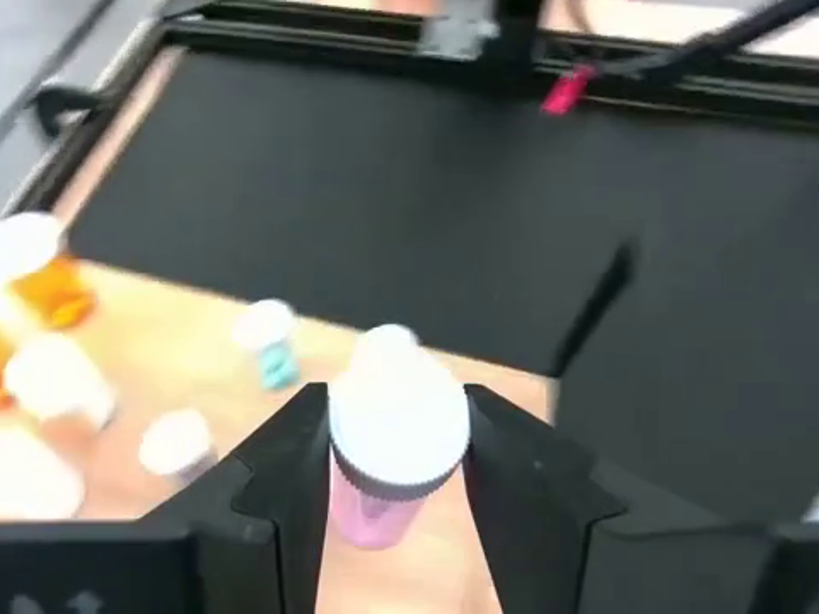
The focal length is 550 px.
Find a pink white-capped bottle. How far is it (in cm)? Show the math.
Location: (400, 410)
Endpoints: (331, 436), (468, 436)
Size in pixels = 468 − 331 = 137 px
Physical size ≈ 2.1 cm
Distance from the camera = focal length × physical size / size in pixels = 550 × 2.1 / 137 = 8.4 cm
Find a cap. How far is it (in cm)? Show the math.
Location: (267, 321)
Endpoints: (234, 336), (292, 311)
Size in pixels = √((292 − 234)² + (336 − 311)²) = 63 px
Physical size ≈ 3.2 cm
Distance from the camera = focal length × physical size / size in pixels = 550 × 3.2 / 63 = 27.9 cm
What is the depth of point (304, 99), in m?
0.54
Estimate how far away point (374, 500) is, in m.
0.09
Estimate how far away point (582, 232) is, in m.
0.44
